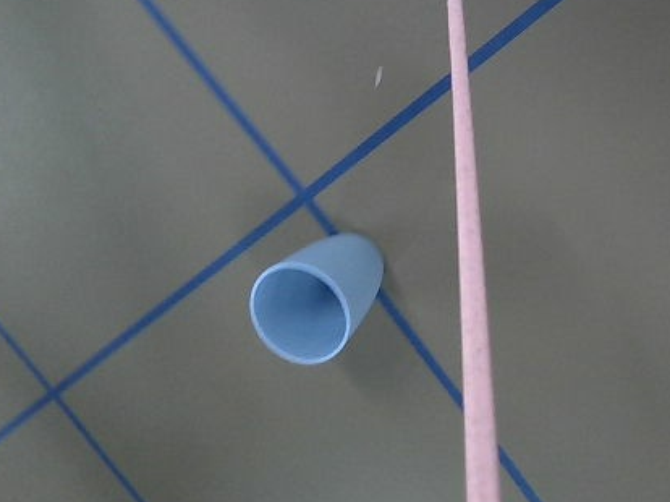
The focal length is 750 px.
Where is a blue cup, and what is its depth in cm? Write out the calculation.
Position in the image: (313, 298)
Edge pixels: (273, 351), (353, 236)
Span in pixels = sqrt((353 - 273)^2 + (351 - 236)^2) = 140 px
Physical span ≈ 11.1 cm
Depth = focal length * physical span / span in pixels = 750 * 11.1 / 140 = 59.5 cm
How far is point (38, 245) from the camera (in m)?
0.74
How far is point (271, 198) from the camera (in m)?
0.64
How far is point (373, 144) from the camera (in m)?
0.59
